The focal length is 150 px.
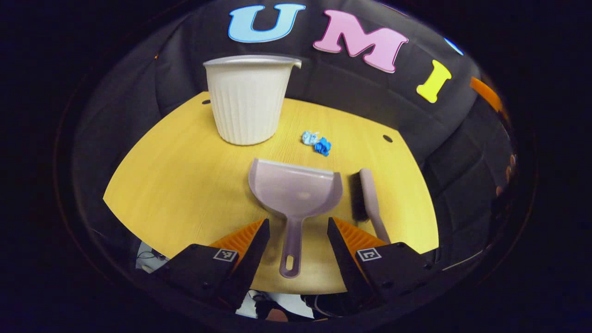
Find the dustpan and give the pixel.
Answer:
(296,190)

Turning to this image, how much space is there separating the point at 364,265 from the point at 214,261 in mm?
86

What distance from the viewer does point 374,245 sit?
84 millimetres

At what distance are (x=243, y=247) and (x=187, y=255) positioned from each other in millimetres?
43

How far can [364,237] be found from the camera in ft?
0.326

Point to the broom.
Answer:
(370, 199)

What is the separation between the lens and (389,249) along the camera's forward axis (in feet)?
0.227

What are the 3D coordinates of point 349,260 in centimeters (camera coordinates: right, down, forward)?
(3.6, 6.9, 7.6)

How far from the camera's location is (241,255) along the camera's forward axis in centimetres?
7.7

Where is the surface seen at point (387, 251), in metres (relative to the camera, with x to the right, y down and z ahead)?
(0.060, 0.061, 0.068)

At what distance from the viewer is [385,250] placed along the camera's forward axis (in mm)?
69

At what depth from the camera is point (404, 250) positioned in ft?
0.207

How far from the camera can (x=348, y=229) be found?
0.115 meters

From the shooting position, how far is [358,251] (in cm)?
7.4
